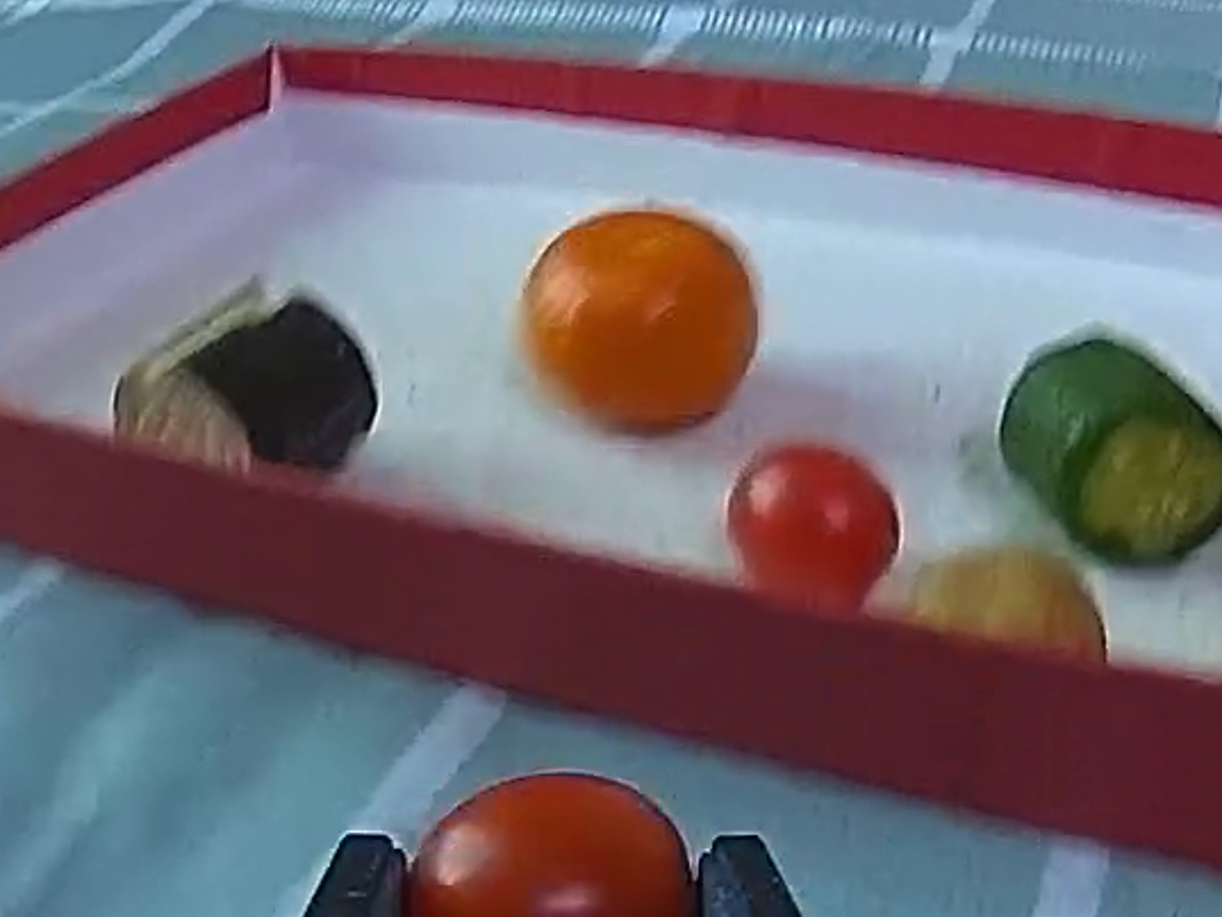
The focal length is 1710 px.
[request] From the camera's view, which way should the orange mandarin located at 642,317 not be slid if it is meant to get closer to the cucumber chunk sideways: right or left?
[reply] left
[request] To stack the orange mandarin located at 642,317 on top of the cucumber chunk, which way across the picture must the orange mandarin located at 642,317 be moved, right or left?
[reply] right
